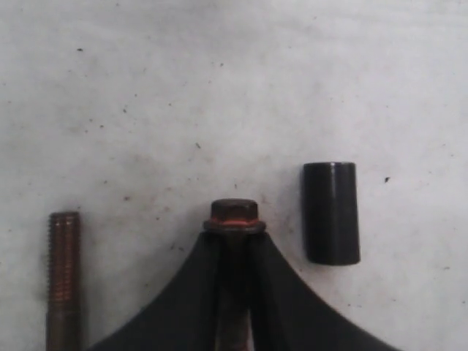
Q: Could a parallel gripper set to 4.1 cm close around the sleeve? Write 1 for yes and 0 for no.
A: 1
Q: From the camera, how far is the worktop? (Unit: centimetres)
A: 13 cm
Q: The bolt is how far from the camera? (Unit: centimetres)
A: 11 cm
